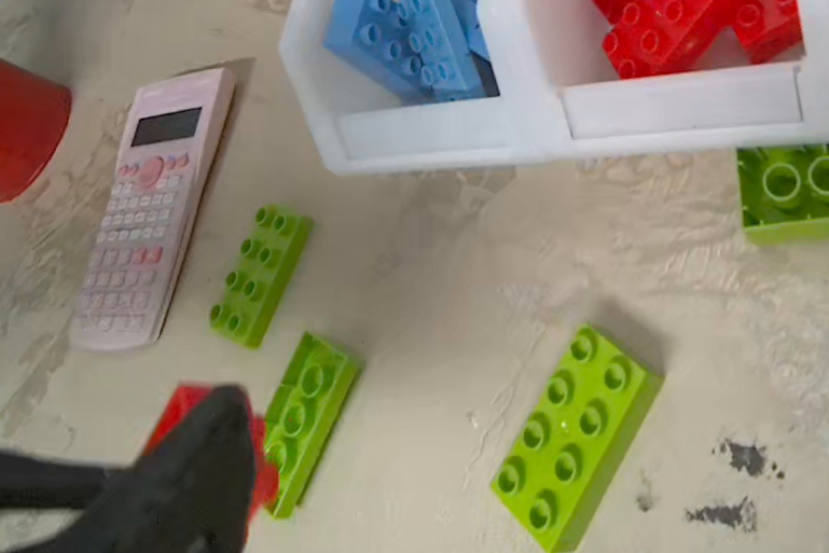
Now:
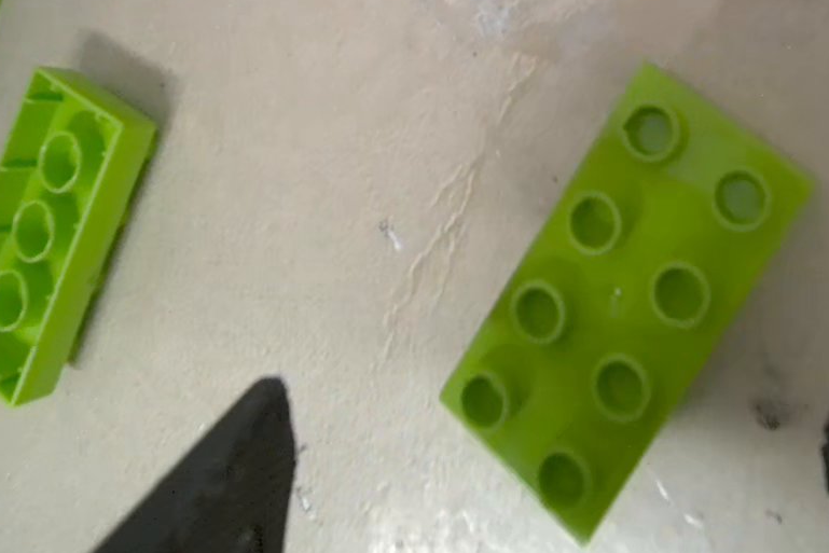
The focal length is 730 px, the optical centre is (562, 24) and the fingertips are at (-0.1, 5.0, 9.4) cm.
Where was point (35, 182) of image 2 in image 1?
[296, 393]
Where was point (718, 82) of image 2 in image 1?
[618, 329]
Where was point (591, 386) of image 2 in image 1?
[552, 469]
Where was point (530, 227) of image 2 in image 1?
[537, 409]
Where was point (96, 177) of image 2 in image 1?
[328, 389]
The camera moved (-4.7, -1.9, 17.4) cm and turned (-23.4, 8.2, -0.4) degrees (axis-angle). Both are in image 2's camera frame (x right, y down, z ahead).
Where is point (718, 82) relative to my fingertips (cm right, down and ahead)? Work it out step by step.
In image 1: (618, 329)
Lens distortion: small
Corrected for the turn = (618, 329) rotated by (23.4, -8.2, 0.4) degrees = (511, 14)
Parallax in x = 511 - 718 = -207 px
Pixels from centre = 511 - 562 = -51 px
Depth = (focal length * move right - pixels from centre * move ahead) / parallax = (730 * (-4.7) - (-51) * 17.4) / (-207) = (-3431 - (-887.4)) / (-207) = -2543.6 / (-207) = 12.3 cm
Right of the camera = (x - centre x) * depth / focal length = (718 - 562) * 12.3 / 730 = 2.6 cm
Down from the camera = (y - centre y) * depth / focal length = (82 - 24) * 12.3 / 730 = 1.0 cm
From the fingertips = (right, down, depth) - fingertips = (2.6, 1.0, 12.3) - (-0.1, 5.0, 9.4) = (2.7, -4.0, 2.9) cm
Between the fingers? no
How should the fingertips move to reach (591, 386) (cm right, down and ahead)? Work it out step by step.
In image 1: (552, 469)
Lens distortion: small, but non-square pixels can throw off triangulation
Estimated depth ≈ 11.0 cm
Right of the camera ≈ 0.4 cm
Down from the camera ≈ 5.1 cm
From the fingertips = (right, down, depth) - fingertips = (0.4, 5.1, 11.0) - (-0.1, 5.0, 9.4) = (0.5, 0.1, 1.6) cm
Between the fingers? maybe
